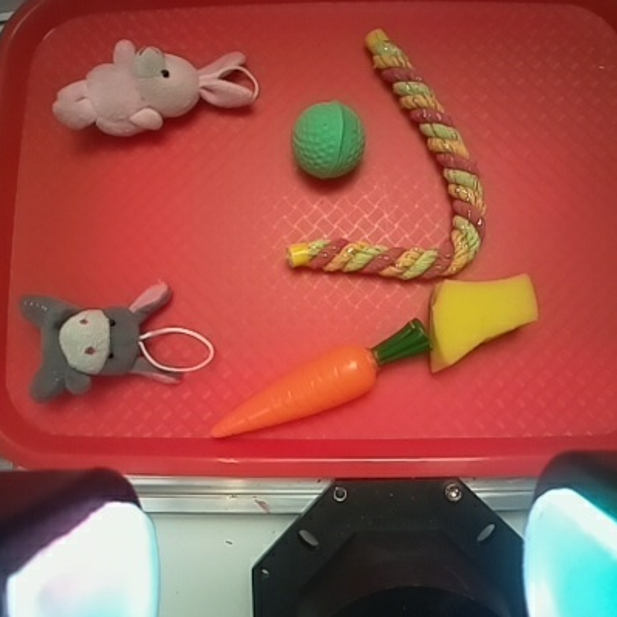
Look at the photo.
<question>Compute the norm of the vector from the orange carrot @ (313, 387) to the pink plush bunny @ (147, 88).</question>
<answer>19.8cm</answer>
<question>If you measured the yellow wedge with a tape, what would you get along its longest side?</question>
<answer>6.0cm</answer>
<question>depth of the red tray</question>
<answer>29.1cm</answer>
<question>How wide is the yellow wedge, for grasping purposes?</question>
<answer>3.7cm</answer>
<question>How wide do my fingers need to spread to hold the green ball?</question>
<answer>4.0cm</answer>
